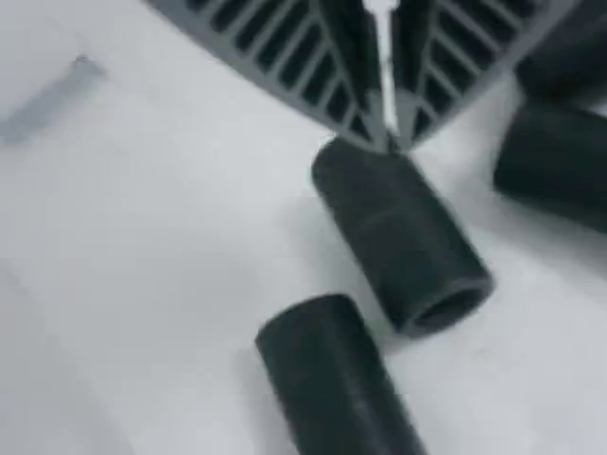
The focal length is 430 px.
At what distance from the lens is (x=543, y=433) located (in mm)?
219

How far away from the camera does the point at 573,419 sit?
217 mm

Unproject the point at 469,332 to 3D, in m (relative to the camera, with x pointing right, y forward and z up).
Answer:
(0.080, 0.202, -0.052)

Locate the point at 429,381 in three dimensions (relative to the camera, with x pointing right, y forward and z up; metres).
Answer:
(0.062, 0.205, -0.076)

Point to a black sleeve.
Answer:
(402, 241)

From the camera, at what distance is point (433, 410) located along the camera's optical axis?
210mm

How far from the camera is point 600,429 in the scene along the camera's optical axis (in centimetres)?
21.8

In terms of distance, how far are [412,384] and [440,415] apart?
2.4 centimetres

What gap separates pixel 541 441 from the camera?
0.723 feet

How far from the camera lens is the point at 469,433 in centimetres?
21.5

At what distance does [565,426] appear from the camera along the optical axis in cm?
21.8

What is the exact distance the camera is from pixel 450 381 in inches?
8.12
